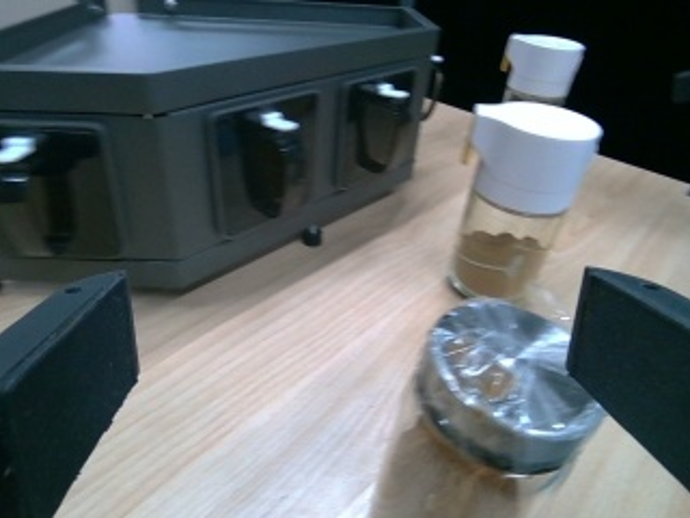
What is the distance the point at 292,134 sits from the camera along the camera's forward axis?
28.4 centimetres

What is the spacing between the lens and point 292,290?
33.1cm

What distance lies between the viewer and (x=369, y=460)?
0.757ft

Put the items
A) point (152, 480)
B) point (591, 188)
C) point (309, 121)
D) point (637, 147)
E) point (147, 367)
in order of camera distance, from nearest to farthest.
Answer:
point (152, 480), point (147, 367), point (309, 121), point (591, 188), point (637, 147)

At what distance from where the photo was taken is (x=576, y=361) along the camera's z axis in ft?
0.331

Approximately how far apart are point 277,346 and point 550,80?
38.8cm

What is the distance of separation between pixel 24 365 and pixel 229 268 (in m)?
0.286

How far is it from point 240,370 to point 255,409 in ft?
0.093

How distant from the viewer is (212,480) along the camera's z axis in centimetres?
21.2

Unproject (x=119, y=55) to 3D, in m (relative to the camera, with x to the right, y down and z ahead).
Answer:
(-0.173, -0.157, 0.344)

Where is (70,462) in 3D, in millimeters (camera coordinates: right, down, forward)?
(-43, 32, 70)

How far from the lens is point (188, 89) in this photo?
241 mm

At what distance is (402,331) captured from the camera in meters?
0.309

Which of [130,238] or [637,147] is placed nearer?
[130,238]

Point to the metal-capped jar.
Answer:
(503,385)

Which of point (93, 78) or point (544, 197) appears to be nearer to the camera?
point (93, 78)

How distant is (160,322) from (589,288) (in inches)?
10.09

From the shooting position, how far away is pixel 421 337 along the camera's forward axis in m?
0.306
